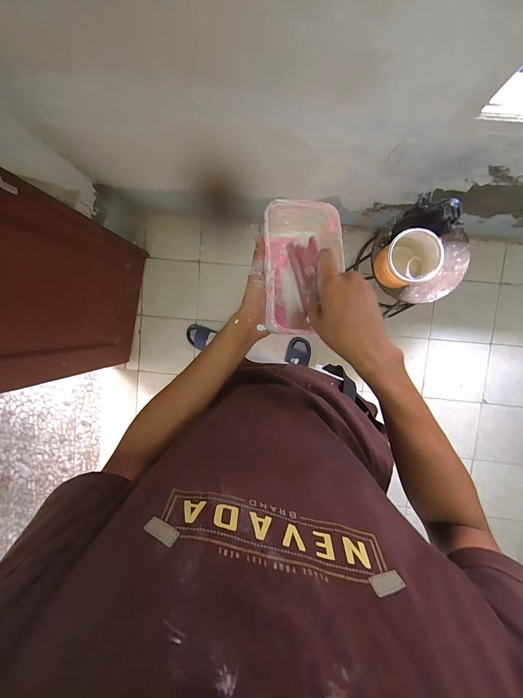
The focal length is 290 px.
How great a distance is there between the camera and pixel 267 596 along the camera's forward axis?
0.172m

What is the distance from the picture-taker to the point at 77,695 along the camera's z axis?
5.32 inches

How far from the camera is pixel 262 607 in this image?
16.6 cm

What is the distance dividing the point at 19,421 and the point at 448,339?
2.446 metres

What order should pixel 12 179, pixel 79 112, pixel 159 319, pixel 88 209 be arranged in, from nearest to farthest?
pixel 12 179 → pixel 79 112 → pixel 88 209 → pixel 159 319

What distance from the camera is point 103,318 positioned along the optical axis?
3.954ft

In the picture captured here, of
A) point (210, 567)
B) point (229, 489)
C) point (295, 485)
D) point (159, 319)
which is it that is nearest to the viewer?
point (210, 567)

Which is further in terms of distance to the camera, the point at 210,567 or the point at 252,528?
the point at 252,528

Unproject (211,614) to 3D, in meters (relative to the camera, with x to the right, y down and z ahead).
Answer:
(-0.027, 0.146, 0.160)

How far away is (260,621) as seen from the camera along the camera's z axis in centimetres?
16.0

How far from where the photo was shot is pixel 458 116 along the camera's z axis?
0.705m

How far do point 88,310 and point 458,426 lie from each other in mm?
1887

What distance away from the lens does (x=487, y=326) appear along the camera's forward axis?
58.32 inches

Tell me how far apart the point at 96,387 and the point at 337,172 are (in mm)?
1598

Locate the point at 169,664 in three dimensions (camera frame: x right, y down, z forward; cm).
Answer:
(-4.5, 15.4, 14.2)

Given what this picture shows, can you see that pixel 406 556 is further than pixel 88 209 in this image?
No

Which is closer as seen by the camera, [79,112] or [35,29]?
[35,29]

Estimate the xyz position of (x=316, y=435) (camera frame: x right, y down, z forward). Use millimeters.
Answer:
(68, 108, 362)

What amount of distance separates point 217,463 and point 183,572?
10.7cm

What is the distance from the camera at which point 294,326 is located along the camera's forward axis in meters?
0.459

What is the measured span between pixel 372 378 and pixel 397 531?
0.472 ft

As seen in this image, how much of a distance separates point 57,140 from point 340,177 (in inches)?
39.12

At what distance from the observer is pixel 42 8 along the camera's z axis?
0.558 metres
